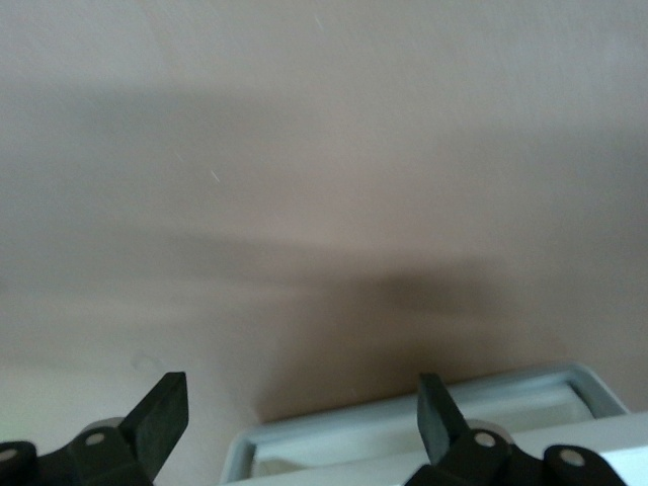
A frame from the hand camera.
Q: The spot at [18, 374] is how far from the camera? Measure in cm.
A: 33.5 centimetres
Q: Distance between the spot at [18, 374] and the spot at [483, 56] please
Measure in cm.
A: 43.0 centimetres
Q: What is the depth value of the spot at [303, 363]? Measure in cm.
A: 31.3 centimetres
